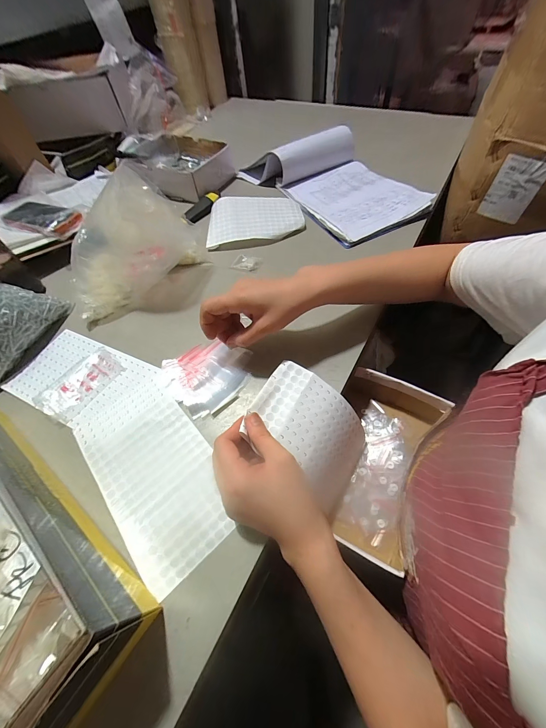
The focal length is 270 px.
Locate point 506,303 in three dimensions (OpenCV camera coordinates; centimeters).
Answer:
(24.7, -6.4, 29.0)

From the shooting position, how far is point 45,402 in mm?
384

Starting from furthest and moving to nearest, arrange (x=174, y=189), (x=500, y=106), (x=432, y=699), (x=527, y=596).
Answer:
(x=174, y=189) > (x=500, y=106) > (x=432, y=699) > (x=527, y=596)

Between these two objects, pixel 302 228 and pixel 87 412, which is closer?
pixel 87 412

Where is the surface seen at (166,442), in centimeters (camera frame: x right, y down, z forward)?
(-13.3, 9.8, 34.2)

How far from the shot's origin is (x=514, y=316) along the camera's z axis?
0.938 ft

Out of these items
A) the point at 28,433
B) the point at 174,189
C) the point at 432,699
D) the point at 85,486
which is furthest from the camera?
the point at 174,189

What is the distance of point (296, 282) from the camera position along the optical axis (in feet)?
1.099

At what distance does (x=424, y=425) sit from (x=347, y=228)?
38.5cm

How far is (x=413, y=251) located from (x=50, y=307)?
56.8 centimetres

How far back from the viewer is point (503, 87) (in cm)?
46.6

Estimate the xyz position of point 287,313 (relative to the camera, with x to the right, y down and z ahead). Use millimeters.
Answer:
(18, -62, 333)

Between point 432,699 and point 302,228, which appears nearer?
point 432,699

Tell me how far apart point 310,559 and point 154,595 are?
0.504 feet

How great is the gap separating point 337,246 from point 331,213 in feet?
0.304

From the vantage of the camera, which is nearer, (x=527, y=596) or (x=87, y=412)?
(x=527, y=596)

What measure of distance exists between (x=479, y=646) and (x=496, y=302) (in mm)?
299

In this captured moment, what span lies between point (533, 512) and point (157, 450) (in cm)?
34.7

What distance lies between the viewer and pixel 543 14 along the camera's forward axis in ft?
1.319

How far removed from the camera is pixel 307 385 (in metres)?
0.348

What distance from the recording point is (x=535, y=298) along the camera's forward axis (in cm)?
25.9

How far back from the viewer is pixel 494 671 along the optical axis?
14.8 centimetres

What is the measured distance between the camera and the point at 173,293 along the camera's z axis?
0.494 m
